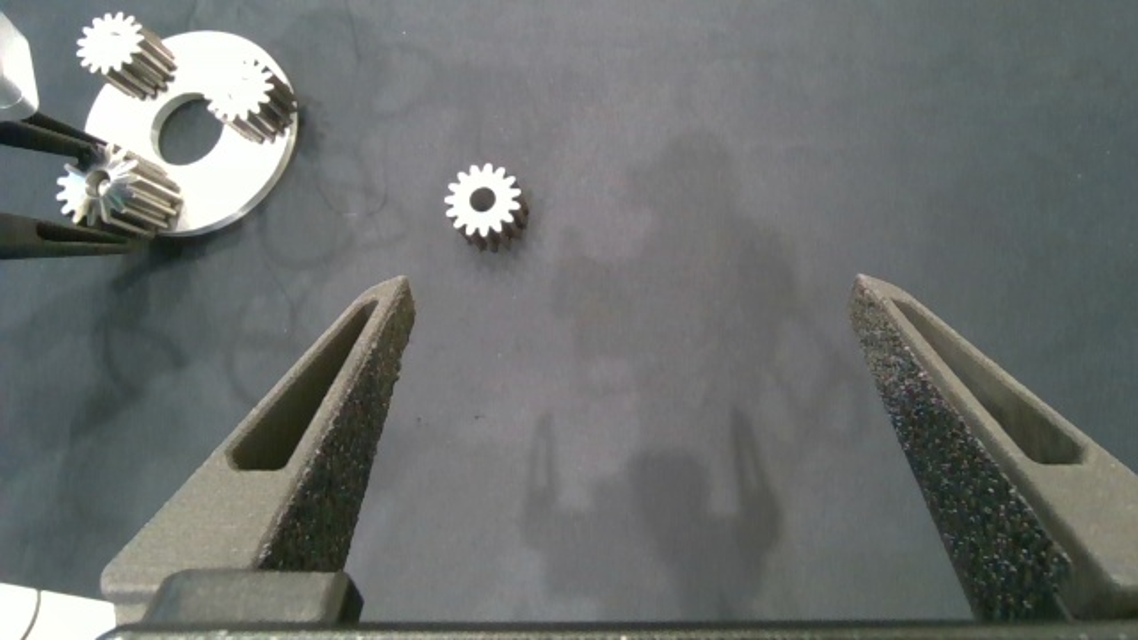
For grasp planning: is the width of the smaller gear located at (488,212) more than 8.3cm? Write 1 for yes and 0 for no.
0

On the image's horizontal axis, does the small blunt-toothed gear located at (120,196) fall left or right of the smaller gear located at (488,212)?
left

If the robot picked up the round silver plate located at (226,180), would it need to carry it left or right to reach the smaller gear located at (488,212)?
right

